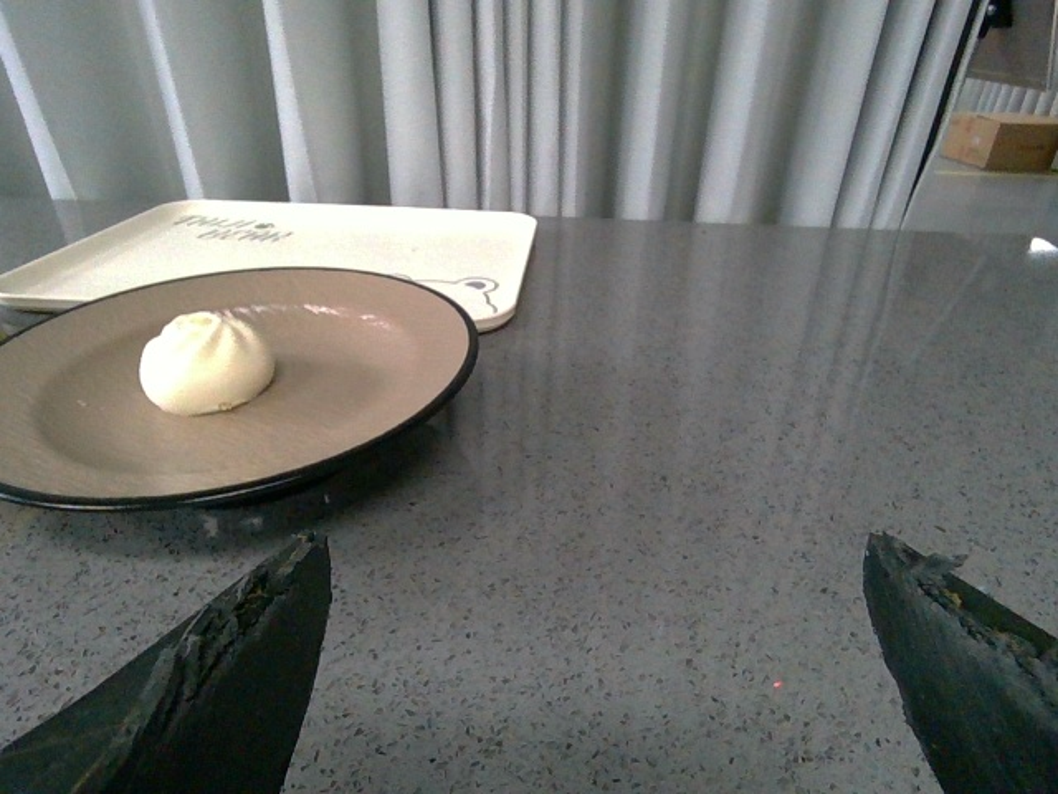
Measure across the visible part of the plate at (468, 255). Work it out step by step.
Physical size ≈ 38.3 cm
Edge pixels: (53, 251), (525, 272)
Size in pixels = √((525 − 53)² + (272 − 251)²) = 472 px
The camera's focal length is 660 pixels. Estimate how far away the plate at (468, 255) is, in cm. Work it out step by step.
Distance from the camera = focal length × physical size ÷ size in pixels = 660 × 38.3 ÷ 472 = 53.6 cm
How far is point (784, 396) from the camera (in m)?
0.379
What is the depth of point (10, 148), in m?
0.710
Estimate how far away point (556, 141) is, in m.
0.672
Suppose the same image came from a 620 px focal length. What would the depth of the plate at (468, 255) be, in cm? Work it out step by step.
Distance from the camera = focal length × physical size ÷ size in pixels = 620 × 38.3 ÷ 472 = 50.3 cm
